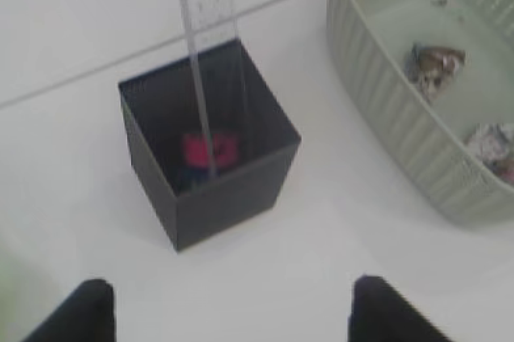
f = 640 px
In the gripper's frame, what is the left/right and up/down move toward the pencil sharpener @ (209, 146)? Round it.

left: 1 centimeter, then down: 6 centimeters

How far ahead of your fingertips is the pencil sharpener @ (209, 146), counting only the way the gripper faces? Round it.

25 centimeters

